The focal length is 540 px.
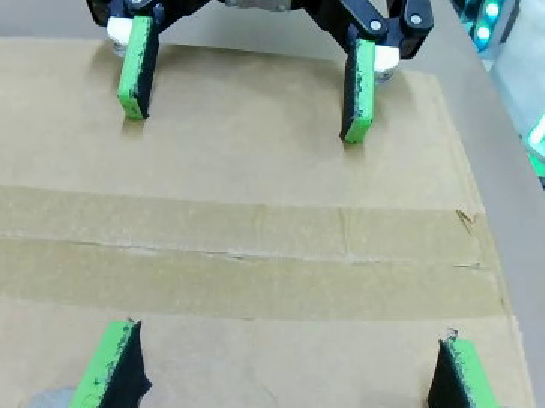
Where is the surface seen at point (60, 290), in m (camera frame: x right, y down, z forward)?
(-0.068, 0.028, 0.166)

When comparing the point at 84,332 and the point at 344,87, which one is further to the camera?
the point at 344,87

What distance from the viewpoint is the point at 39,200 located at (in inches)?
7.38

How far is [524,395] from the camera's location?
153 mm

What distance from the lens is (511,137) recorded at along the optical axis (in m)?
0.416

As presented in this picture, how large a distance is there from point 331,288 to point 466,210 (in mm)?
70

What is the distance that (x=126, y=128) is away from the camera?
0.716 ft

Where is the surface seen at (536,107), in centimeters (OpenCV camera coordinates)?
(30.6, -11.2, 57.4)

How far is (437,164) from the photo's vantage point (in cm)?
22.4

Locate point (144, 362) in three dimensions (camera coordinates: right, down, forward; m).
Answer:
(-0.038, 0.047, 0.154)

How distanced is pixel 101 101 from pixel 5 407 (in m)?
0.138

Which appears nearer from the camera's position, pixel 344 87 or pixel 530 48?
pixel 344 87

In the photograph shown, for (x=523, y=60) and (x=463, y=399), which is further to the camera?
(x=523, y=60)

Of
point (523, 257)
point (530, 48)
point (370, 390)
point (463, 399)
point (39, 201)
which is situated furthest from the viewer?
point (530, 48)

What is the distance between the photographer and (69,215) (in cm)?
18.5

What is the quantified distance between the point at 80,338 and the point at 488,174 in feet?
1.053

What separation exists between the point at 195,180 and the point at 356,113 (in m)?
0.068

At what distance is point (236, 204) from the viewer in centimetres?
19.7

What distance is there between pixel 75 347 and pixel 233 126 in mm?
112

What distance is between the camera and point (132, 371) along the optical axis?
0.433 feet

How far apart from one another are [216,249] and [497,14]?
2093 millimetres

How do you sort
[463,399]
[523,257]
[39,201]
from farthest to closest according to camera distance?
[523,257] > [39,201] > [463,399]

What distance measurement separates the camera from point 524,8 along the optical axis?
0.543 meters
